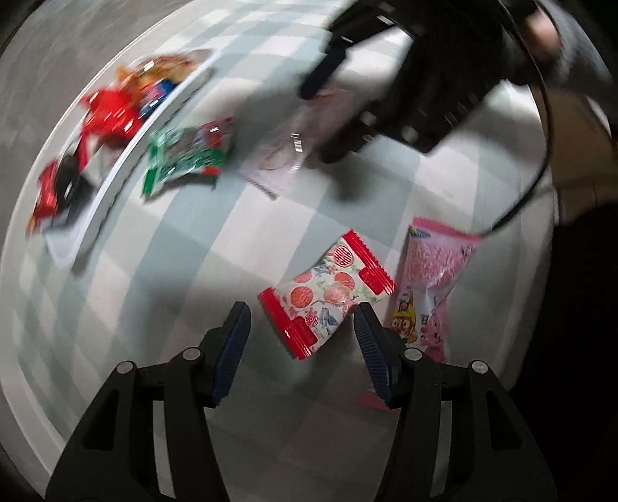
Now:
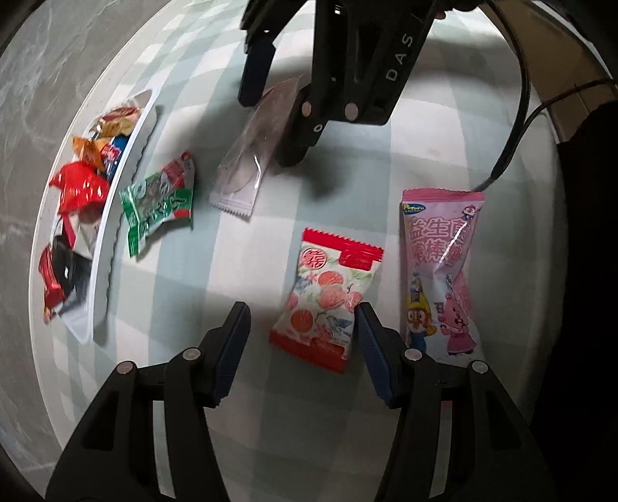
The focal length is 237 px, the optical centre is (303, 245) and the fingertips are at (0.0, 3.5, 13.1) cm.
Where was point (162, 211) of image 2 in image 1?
[190, 163]
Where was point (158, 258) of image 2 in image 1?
[169, 206]
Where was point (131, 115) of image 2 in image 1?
[184, 66]
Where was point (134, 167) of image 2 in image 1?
[171, 115]
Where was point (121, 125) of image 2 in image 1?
[171, 71]
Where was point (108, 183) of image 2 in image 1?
[140, 120]
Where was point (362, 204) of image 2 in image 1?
[377, 217]
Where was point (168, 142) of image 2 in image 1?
[214, 103]
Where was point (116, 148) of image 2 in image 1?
[159, 91]
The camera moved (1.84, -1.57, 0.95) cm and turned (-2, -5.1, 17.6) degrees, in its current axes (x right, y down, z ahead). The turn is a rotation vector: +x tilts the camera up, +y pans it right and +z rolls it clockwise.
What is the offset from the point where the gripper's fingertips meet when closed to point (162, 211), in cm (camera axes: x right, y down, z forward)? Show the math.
Same point in image 1: (190, 163)
Lens distortion: too large to triangulate
Depth by eye ≈ 14.6 cm
Right of the camera ≈ -10.1 cm
Down from the camera ≈ -2.4 cm
Offset = (right, down, depth) - fingertips = (-10.1, -2.4, 14.6) - (0.0, 3.5, 13.1) = (-10.1, -5.9, 1.5) cm
Would the fingertips close on that exact spot? no
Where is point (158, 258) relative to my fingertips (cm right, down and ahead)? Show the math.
Same point in image 1: (169, 206)
Lens distortion: too large to triangulate
Depth by eye ≈ 16.1 cm
Right of the camera ≈ -11.4 cm
Down from the camera ≈ 1.0 cm
Offset = (right, down, depth) - fingertips = (-11.4, 1.0, 16.1) - (0.0, 3.5, 13.1) = (-11.4, -2.5, 3.0) cm
Would the fingertips close on that exact spot? no
